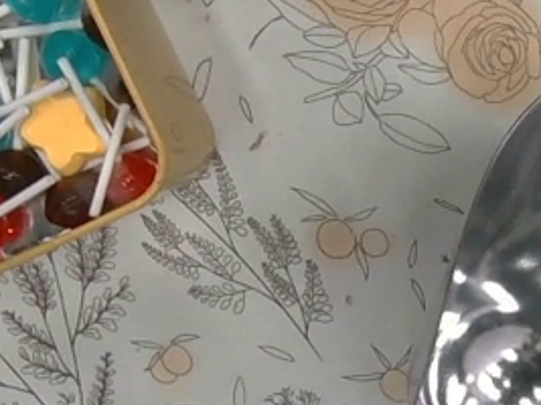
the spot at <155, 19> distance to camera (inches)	8.7
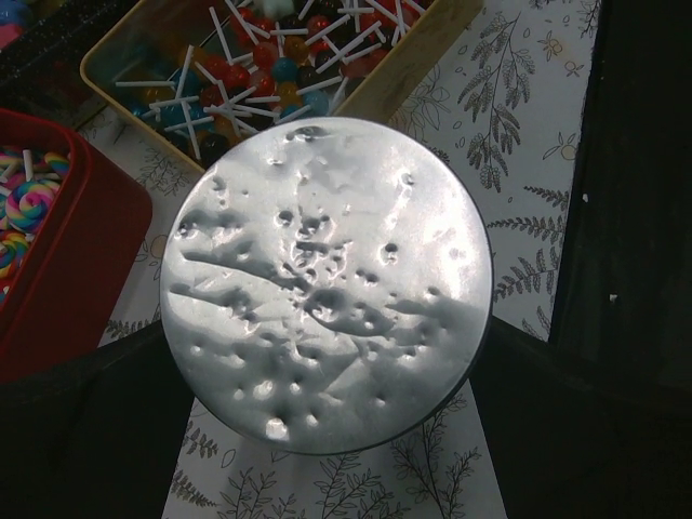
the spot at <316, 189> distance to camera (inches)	4.1
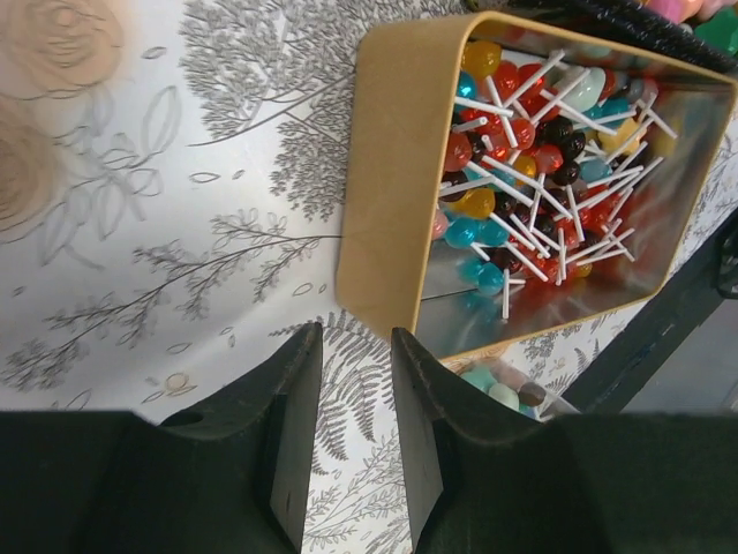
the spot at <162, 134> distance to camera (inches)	5.3
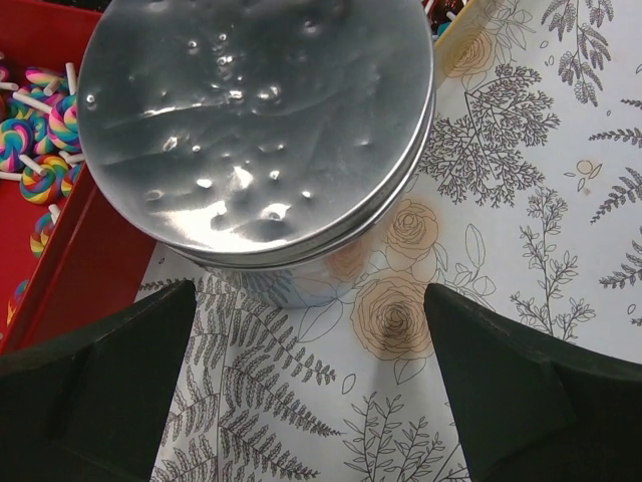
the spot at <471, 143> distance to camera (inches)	7.6
